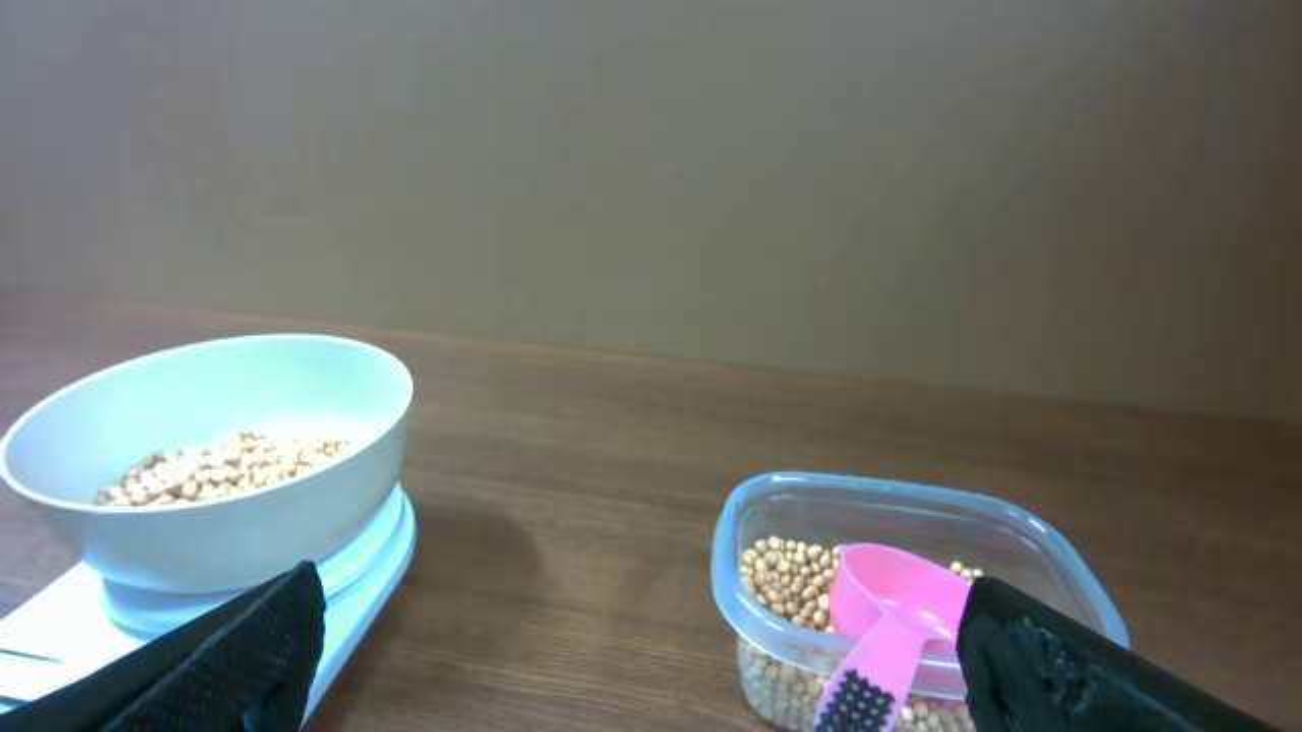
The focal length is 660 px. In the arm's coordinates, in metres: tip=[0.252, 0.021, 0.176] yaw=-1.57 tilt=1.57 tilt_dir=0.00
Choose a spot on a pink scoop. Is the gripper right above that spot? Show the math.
Pink scoop: pixel (910, 596)
Where the gripper would land: below the image
Gap right in the image ~ 0.133 m
Gap up in the image ~ 0.166 m
Image right, in the arm's axes = (cos(yaw), sin(yaw)) = (cos(-1.57), sin(-1.57)) = (0.001, -1.000)
Image up, in the arm's axes = (-sin(yaw), cos(yaw)) = (1.000, 0.001)
Move = gap right * image right + gap up * image up = 0.133 * (0.001, -1.000) + 0.166 * (1.000, 0.001) = (0.166, -0.133) m
Target = tip + move = (0.252, 0.021) + (0.166, -0.133) = (0.418, -0.112) m
Length of the move = sqrt(0.166**2 + (-0.133)**2) = 0.213 m
Lined up (within 0.02 m)? 0.213 >= 0.02, so no
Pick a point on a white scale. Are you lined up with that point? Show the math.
White scale: pixel (92, 619)
Where the gripper would land: below the image
Gap right in the image ~ -0.240 m
Gap up in the image ~ 0.146 m
Image right, in the arm's axes = (cos(yaw), sin(yaw)) = (cos(-1.57), sin(-1.57)) = (0.001, -1.000)
Image up, in the arm's axes = (-sin(yaw), cos(yaw)) = (1.000, 0.001)
Move = gap right * image right + gap up * image up = -0.240 * (0.001, -1.000) + 0.146 * (1.000, 0.001) = (0.146, 0.240) m
Target = tip + move = (0.252, 0.021) + (0.146, 0.240) = (0.398, 0.261) m
Length of the move = sqrt(0.146**2 + 0.240**2) = 0.281 m
Lined up (within 0.02 m)? 0.281 >= 0.02, so no
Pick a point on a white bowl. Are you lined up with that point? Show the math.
White bowl: pixel (173, 399)
Where the gripper would land: below the image
Gap right in the image ~ -0.255 m
Gap up in the image ~ 0.245 m
Image right, in the arm's axes = (cos(yaw), sin(yaw)) = (cos(-1.57), sin(-1.57)) = (0.001, -1.000)
Image up, in the arm's axes = (-sin(yaw), cos(yaw)) = (1.000, 0.001)
Move = gap right * image right + gap up * image up = -0.255 * (0.001, -1.000) + 0.245 * (1.000, 0.001) = (0.245, 0.255) m
Target = tip + move = (0.252, 0.021) + (0.245, 0.255) = (0.497, 0.276) m
Length of the move = sqrt(0.245**2 + 0.255**2) = 0.354 m
Lined up (within 0.02 m)? 0.354 >= 0.02, so no
